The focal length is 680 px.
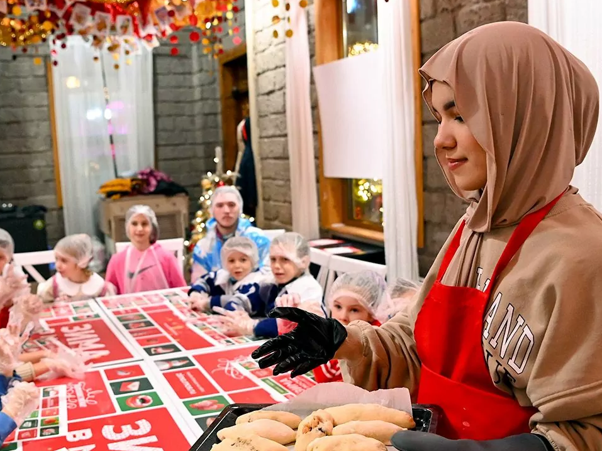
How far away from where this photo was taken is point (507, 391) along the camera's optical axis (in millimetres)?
1116

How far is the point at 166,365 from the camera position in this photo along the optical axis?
2.49 metres

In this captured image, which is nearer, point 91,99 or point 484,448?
point 484,448

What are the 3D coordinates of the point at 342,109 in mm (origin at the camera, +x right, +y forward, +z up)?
(298, 5014, 842)

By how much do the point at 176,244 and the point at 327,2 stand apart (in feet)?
7.18

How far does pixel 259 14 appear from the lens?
6.30 meters

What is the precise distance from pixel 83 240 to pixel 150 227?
493mm

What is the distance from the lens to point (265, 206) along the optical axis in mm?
6495

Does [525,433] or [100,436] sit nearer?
[525,433]

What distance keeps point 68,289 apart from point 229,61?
15.1ft

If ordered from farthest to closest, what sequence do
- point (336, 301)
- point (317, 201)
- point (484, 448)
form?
point (317, 201), point (336, 301), point (484, 448)

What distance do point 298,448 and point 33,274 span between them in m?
3.64

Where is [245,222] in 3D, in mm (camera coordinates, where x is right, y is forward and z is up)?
(-384, 4659, 17)

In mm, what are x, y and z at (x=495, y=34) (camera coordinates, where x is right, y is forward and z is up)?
(299, 1082, 294)

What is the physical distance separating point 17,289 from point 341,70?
9.22ft

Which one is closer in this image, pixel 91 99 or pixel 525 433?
pixel 525 433

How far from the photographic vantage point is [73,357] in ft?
8.03

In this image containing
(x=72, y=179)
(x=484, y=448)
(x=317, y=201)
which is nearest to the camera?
(x=484, y=448)

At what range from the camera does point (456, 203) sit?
147 inches

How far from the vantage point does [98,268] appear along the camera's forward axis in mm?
4621

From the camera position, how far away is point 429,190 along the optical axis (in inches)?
158

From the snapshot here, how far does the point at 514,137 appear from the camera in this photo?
110 centimetres

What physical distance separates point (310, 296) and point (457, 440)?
2218 mm
